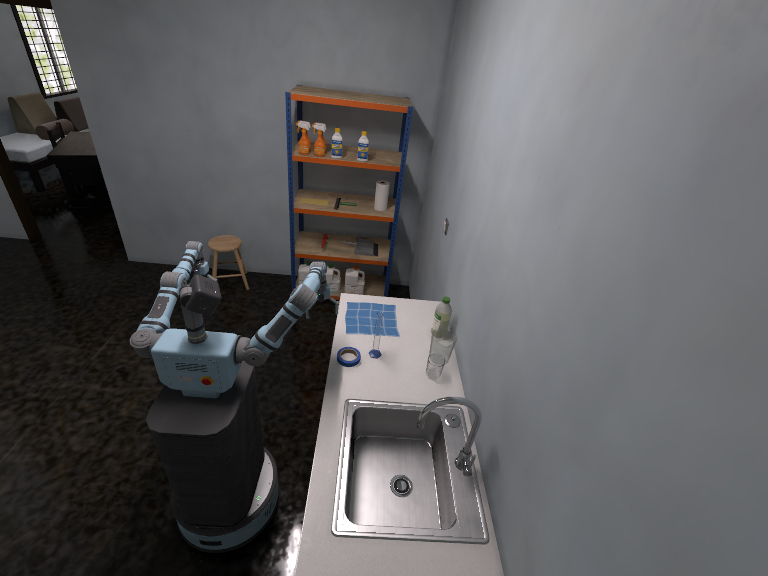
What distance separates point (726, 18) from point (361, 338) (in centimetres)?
166.7

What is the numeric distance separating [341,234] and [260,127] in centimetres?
116.6

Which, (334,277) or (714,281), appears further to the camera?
(334,277)

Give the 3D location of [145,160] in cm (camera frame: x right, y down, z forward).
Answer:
(-209.6, -112.1, 338.3)

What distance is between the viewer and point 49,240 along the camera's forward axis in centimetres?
410.4

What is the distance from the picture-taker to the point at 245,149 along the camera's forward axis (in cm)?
333.0

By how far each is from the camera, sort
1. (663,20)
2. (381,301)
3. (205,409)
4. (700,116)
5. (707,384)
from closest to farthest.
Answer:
(707,384)
(700,116)
(663,20)
(205,409)
(381,301)

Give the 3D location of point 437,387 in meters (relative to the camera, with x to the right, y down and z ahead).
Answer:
(0.243, 0.452, 1.747)

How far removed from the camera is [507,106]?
1.493 metres

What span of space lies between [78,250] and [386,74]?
3585 mm

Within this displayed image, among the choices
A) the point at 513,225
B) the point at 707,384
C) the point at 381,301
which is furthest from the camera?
the point at 381,301

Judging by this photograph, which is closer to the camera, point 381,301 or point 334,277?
point 381,301

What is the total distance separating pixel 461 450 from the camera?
4.592 ft

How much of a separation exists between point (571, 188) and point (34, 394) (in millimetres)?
3326

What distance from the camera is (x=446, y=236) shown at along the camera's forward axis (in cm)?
241.5

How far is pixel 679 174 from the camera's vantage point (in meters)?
0.629

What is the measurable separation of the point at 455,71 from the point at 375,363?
2.042 metres

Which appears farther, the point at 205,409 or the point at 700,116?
the point at 205,409

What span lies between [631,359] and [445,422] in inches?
39.45

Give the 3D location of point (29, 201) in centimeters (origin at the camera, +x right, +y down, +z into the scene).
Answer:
(-441.9, -107.8, 479.8)

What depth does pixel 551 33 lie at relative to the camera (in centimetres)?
115.8

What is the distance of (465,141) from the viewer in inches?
83.98

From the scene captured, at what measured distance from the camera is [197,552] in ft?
6.226
